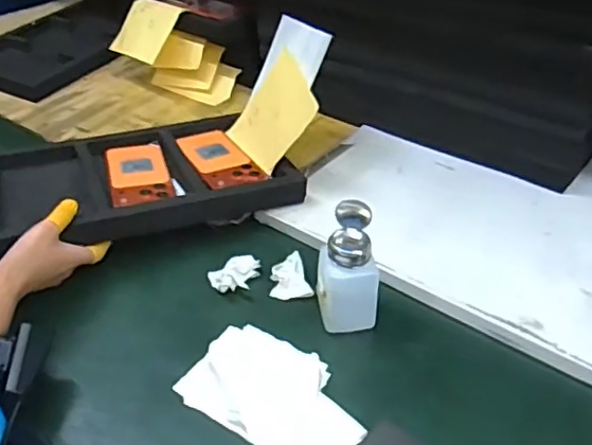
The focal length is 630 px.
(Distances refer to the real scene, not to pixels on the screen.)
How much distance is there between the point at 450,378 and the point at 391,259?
5.68 inches

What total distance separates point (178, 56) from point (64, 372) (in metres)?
0.514

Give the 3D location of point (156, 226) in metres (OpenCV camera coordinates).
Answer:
(-0.157, 0.004, 0.694)

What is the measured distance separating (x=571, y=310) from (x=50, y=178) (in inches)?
22.26

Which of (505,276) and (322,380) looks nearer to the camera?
(322,380)

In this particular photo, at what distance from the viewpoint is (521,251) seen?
69.2 centimetres

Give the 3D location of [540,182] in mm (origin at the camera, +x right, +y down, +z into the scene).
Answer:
(291, -48, 782)

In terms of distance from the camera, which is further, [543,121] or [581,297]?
[543,121]

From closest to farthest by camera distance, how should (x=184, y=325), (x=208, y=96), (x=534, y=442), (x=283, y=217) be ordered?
(x=534, y=442)
(x=184, y=325)
(x=283, y=217)
(x=208, y=96)

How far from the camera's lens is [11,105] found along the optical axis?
0.902 meters

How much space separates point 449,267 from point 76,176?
0.430 meters

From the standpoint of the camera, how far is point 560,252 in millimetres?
688

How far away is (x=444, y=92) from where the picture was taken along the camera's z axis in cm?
82.7

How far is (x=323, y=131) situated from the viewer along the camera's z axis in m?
0.892

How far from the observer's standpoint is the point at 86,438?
53.4cm

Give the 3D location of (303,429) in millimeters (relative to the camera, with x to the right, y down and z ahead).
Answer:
(6, 176, 543)

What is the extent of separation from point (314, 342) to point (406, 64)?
444 millimetres

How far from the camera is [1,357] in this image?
1.698ft

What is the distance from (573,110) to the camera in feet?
2.409

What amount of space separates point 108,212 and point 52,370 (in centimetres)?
17.4

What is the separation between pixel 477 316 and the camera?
0.617m

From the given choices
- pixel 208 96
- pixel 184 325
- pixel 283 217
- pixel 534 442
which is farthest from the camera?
pixel 208 96

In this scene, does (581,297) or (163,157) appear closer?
(581,297)
